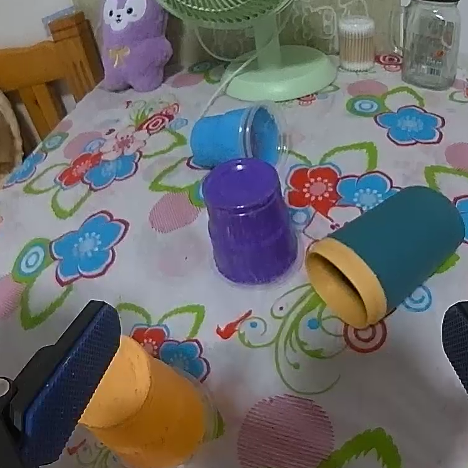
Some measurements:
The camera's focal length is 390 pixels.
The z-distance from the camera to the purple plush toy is 54.9 cm.
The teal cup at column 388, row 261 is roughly 6.4 cm across.
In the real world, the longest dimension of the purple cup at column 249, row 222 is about 9.5 cm.
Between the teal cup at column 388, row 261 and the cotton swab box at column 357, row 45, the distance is 41.2 cm.
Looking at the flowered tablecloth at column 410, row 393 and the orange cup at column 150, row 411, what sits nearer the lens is the orange cup.
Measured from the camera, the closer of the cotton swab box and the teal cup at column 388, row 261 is the teal cup.
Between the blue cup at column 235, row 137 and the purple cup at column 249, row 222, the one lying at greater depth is the blue cup.
